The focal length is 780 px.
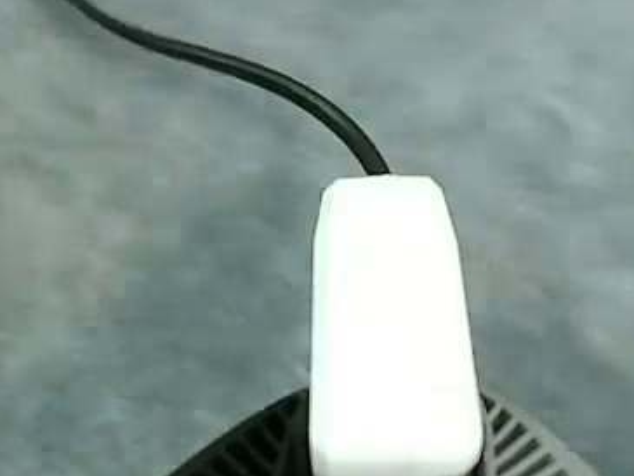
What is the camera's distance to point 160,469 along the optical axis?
0.190 metres

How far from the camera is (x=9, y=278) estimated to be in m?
0.188

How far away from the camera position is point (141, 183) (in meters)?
0.177

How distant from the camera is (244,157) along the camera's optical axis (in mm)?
171

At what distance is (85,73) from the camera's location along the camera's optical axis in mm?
176

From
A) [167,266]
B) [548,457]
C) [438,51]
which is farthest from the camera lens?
[167,266]

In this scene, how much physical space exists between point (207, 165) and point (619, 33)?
0.289ft

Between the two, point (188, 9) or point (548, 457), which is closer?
point (548, 457)

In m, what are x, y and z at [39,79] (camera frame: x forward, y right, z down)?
(0.178, -0.060, -0.034)

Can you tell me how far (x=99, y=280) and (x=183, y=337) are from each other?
23mm

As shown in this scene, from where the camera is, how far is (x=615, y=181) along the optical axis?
156mm

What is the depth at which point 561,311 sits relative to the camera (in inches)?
6.42

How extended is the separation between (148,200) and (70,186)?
0.018 m

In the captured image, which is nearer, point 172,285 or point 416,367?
point 416,367

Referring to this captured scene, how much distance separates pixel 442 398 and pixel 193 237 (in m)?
0.083

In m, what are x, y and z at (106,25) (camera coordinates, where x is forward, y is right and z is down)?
(0.172, -0.044, -0.044)

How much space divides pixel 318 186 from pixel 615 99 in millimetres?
63

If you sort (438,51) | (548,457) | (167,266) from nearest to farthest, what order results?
(548,457), (438,51), (167,266)

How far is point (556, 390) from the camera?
0.166 metres

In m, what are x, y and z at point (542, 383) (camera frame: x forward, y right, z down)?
(0.167, 0.049, 0.032)

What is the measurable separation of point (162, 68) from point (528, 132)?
0.255 feet

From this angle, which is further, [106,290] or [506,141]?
[106,290]

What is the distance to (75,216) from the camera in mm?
182
